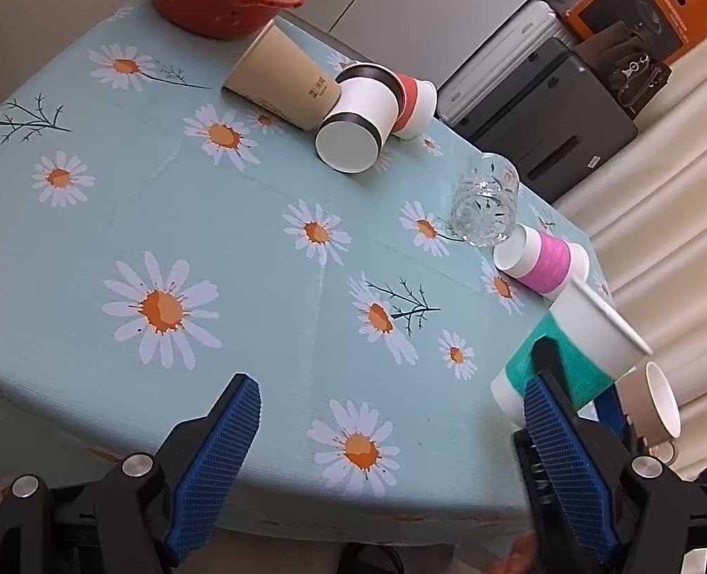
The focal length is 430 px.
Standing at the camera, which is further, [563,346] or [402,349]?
[402,349]

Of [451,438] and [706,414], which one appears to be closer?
[451,438]

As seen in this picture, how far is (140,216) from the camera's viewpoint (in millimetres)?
231

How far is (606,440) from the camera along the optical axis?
8.1cm

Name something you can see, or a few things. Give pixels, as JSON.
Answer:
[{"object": "clear glass", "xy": [484, 206]}]

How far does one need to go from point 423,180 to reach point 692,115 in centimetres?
120.7

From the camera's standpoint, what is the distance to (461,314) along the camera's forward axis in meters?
0.37

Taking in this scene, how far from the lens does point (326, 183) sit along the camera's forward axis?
35.1cm

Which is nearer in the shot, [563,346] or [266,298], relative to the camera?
[563,346]

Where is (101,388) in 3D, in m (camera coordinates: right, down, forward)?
(-0.118, 0.048, 0.173)

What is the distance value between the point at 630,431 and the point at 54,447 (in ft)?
1.15

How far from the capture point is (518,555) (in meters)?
0.21

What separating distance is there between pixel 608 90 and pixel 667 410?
1095 millimetres

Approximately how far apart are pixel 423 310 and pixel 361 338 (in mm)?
74

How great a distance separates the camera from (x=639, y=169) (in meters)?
1.14

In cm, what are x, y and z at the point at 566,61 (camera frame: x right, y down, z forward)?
(64.5, -69.8, 108.2)

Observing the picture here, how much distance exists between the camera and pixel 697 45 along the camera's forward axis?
1.00m

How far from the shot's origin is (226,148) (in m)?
0.30
